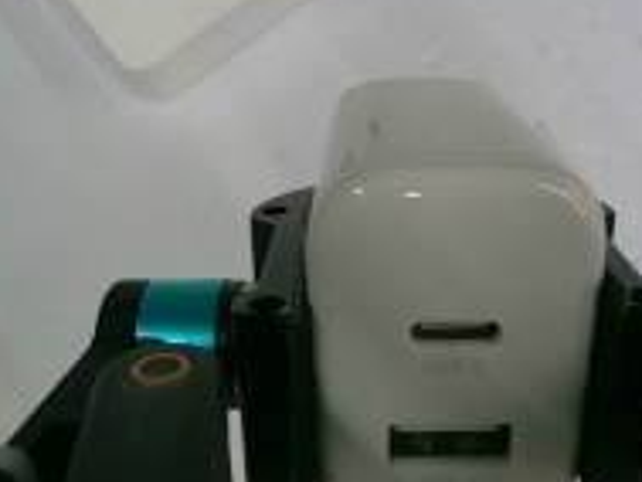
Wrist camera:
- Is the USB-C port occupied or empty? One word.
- Empty
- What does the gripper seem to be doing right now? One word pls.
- Grasping
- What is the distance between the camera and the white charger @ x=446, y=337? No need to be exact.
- About 8 centimeters.
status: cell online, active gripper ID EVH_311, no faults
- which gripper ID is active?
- EVH_311
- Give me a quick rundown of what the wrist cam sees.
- A white charger block with a USB-C port and a wider USB port below it sits between black gripper parts. There's a shiny teal piece on the gripper linkage at left. The background is a plain pale surface, with part of a white, round-cornered object at the top left.
